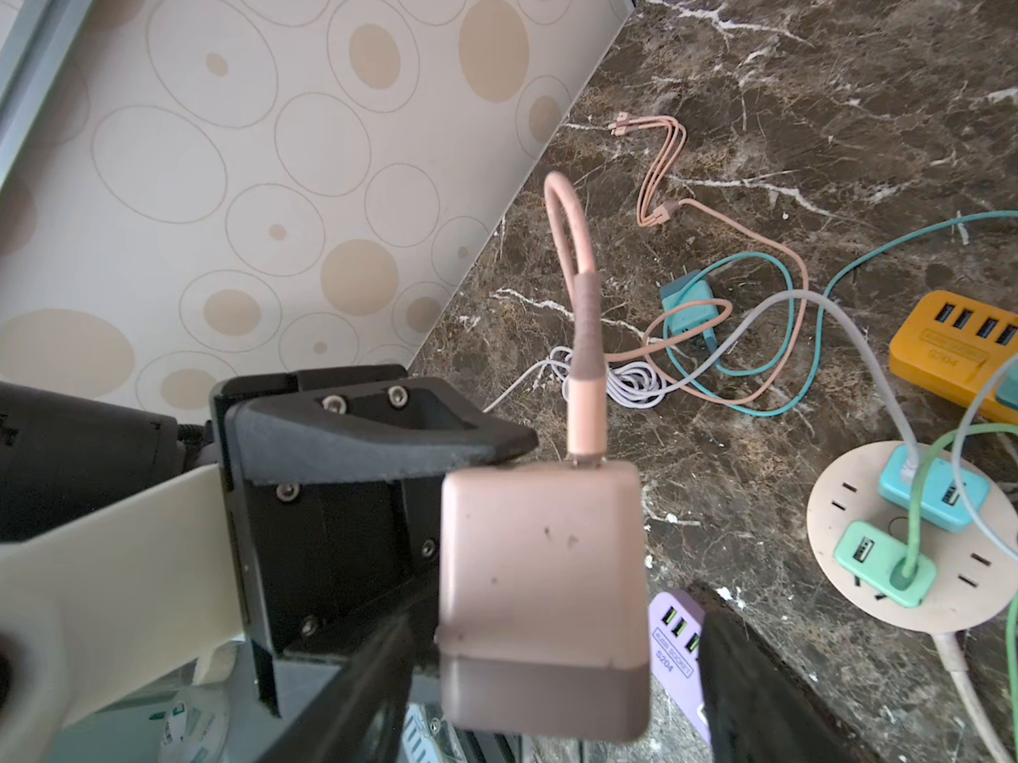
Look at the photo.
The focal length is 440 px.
In the camera view, does sliding the green charger seen at (x=870, y=553) away from the purple power strip mean moving it right or left? -> Right
Suppose the image is mirrored so that its top and bottom trade places. Is the green charger seen at (x=870, y=553) then on the right or left side? -> Right
For a grab at the centre of this view, which way would the grab be too far relative to the purple power strip, right or left? -> Left
If the purple power strip and the pink charger seen at (x=543, y=646) were lined up directly in front of the lens without changing how far each is from it, which would be at least partly hidden, the purple power strip or the pink charger seen at (x=543, y=646)? -> The purple power strip
A robot ignoring depth compares the image sizes of the pink charger seen at (x=543, y=646) and the purple power strip. Would it overestimate or underestimate the true size of the purple power strip relative to the pink charger seen at (x=543, y=646)? -> Underestimate
